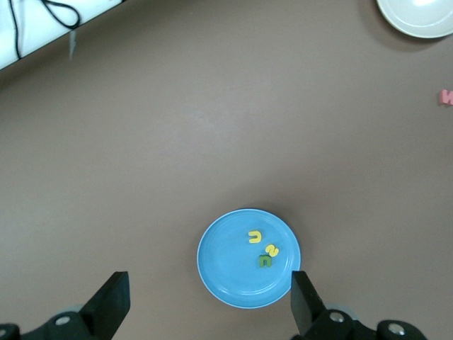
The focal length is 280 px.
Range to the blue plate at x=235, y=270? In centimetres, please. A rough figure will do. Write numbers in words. fifty-four centimetres
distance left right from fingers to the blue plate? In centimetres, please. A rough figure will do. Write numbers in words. two centimetres right
